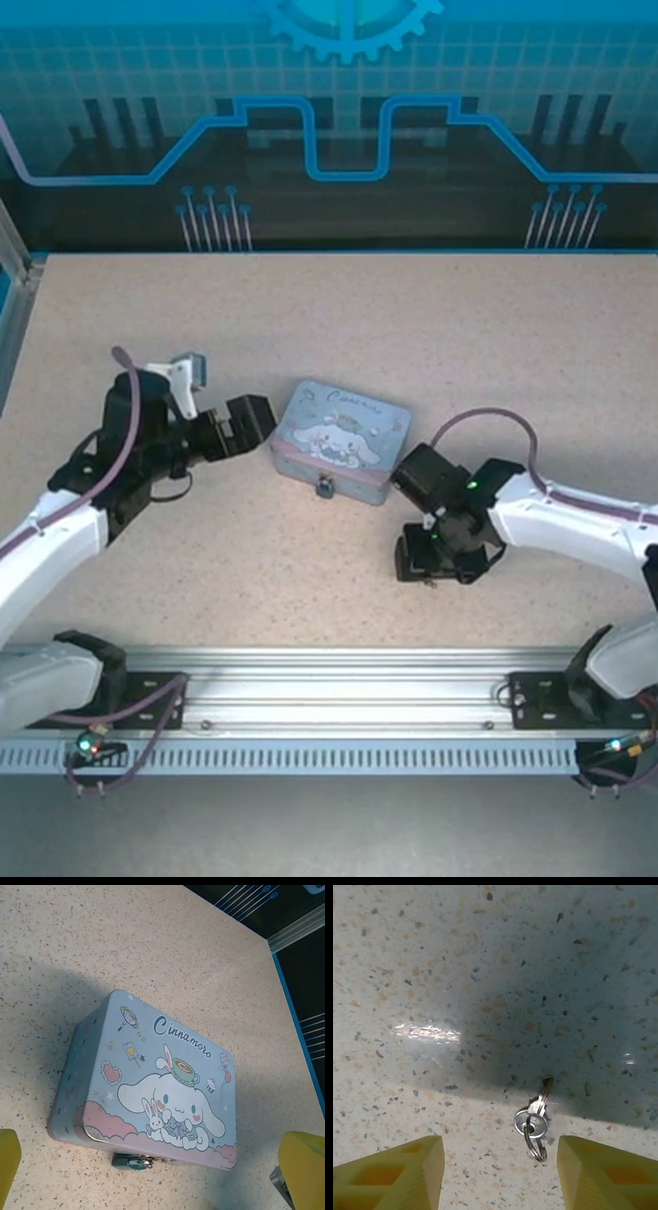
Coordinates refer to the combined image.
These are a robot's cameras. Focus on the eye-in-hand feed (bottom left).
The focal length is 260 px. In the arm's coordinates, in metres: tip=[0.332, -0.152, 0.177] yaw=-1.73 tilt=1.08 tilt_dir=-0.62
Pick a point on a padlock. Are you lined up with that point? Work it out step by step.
Padlock: pixel (131, 1160)
Going straight down, the gripper lands at: (17, 1156)
Gap right in the picture ≈ 0.092 m
Gap up in the picture ≈ 0.000 m
Picture right, in the arm's axes = (cos(yaw), sin(yaw)) = (cos(-1.73), sin(-1.73)) = (-0.159, -0.987)
Picture up, in the arm's axes = (-sin(yaw), cos(yaw)) = (0.987, -0.159)
Move = gap right × picture right + gap up × picture up = 0.092 × (-0.159, -0.987) + 0.000 × (0.987, -0.159) = (-0.015, -0.091) m
New position = tip + move = (0.332, -0.152) + (-0.015, -0.091) = (0.317, -0.243) m
Length of the move = √((-0.015)² + (-0.091)²) = 0.092 m
Lined up (within 0.02 m)? 0.092 ≥ 0.02, so no
